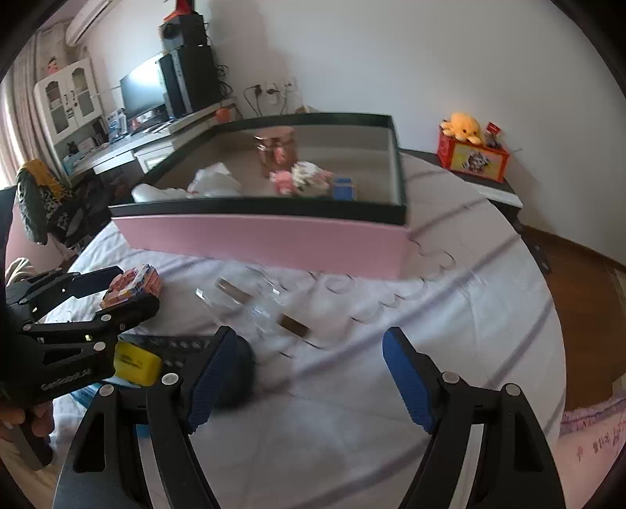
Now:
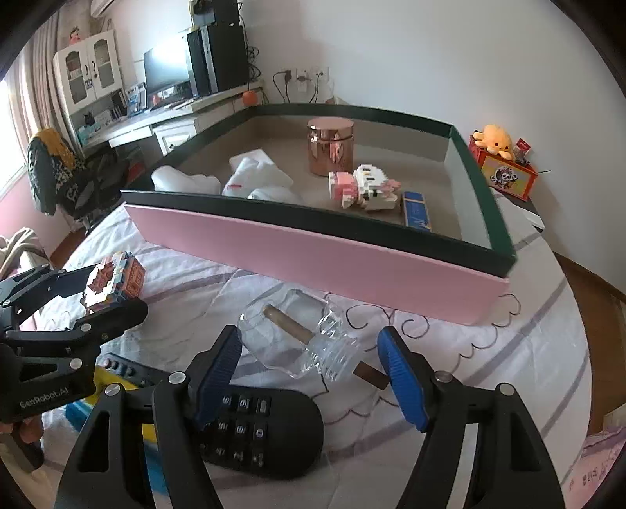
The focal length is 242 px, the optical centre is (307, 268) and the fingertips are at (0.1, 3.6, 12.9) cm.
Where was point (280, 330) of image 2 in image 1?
[227, 296]
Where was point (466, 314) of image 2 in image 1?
[385, 268]
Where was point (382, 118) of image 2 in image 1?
[325, 120]
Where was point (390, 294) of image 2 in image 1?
[319, 260]
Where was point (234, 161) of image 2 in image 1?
[198, 174]
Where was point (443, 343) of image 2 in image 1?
[364, 294]
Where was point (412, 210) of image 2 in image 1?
[339, 193]
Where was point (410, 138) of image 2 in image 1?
[353, 133]
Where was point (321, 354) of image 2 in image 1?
[256, 311]
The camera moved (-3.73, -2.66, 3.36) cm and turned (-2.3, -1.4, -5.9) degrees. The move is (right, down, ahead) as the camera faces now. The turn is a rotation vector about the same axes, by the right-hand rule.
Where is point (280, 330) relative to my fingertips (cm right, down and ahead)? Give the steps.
Same point in image 1: (227, 296)
Lens distortion: small
With the camera's turn undone = (227, 296) rotated by (2.3, 1.4, 5.9) degrees = (232, 278)
Disparity in y = 278 - 330 = -52 px
Pixels from centre = 278 - 268 = 10 px
Depth = (focal length · move down - pixels from centre · move ahead) / disparity = (242 · (-2.66) - 10 · 3.36) / (-52) = (-643.72 - 33.6) / (-52) = -677.32 / (-52) = 13.0 cm
Right of the camera = (x - centre x) · depth / focal length = (280 - 307) · 13.0 / 242 = -1.5 cm
Down from the camera = (y - centre y) · depth / focal length = (330 - 268) · 13.0 / 242 = 3.3 cm
Offset = (right, down, depth) - fingertips = (-1.5, 3.3, 13.0) - (0.1, 3.6, 12.9) = (-1.6, -0.3, 0.1) cm
If I closed now, would that point be between the fingertips? yes
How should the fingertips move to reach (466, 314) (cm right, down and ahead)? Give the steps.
Same point in image 1: (385, 268)
Lens distortion: too large to triangulate
Estimated depth ≈ 11.3 cm
Right of the camera ≈ 9.0 cm
Down from the camera ≈ 2.6 cm
Offset = (right, down, depth) - fingertips = (9.0, 2.6, 11.3) - (0.1, 3.6, 12.9) = (8.9, -1.0, -1.6) cm
If I closed now, would that point be between the fingertips? no
